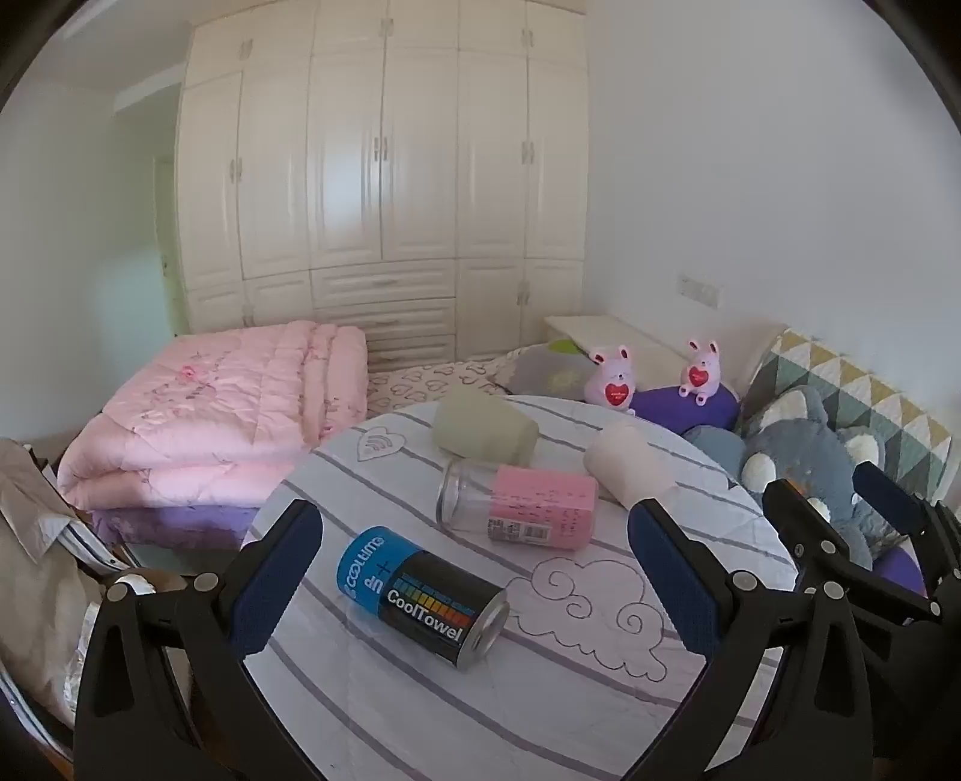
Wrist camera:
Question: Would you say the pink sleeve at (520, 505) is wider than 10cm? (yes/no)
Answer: No.

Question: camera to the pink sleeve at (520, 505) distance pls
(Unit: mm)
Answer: Approximately 289mm.

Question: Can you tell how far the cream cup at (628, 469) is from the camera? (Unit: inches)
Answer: Approximately 13.2in.

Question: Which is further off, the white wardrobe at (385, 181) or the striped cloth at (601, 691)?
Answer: The white wardrobe.

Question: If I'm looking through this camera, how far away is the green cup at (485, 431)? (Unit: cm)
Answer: Approximately 39.1cm.

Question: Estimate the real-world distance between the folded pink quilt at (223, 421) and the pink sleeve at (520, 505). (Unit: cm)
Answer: Approximately 79.7cm.

